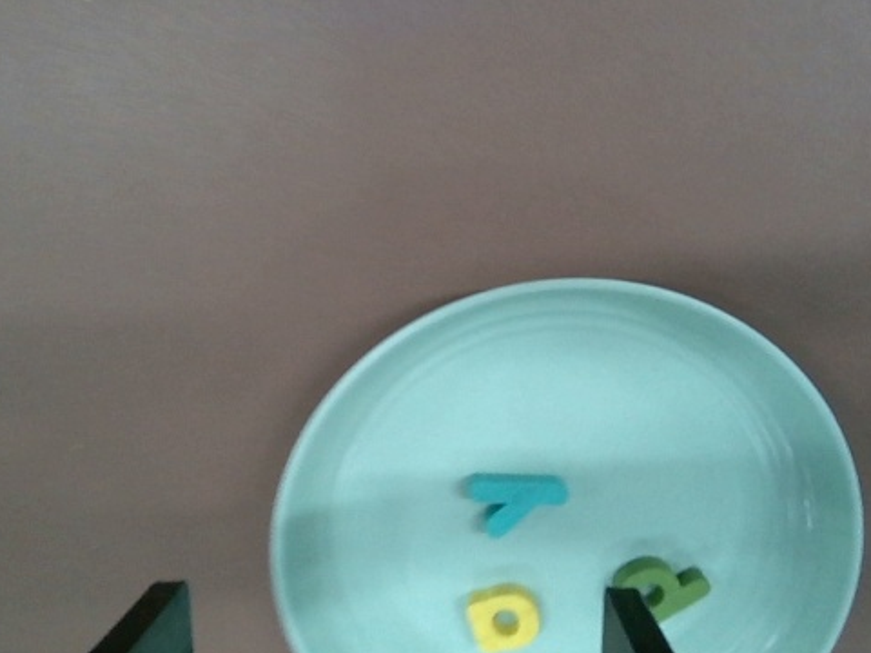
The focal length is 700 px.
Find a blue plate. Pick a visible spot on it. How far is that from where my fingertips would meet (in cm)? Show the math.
Where the fingertips would meet: at (402, 603), depth ≈ 16.4 cm
Blue plate: at (695, 448), depth ≈ 24.7 cm
Ahead = object depth − fingertip depth = 24.7 − 16.4 = 8.3 cm
Right of the fingertips ≈ 9.8 cm
Down from the fingertips ≈ -2.4 cm
Distance = √(ahead² + right² + down²) = √(8.3² + 9.8² + (-2.4)²) = 13.1 cm
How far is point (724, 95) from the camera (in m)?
0.22
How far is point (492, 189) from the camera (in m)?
0.23
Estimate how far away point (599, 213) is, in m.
0.23
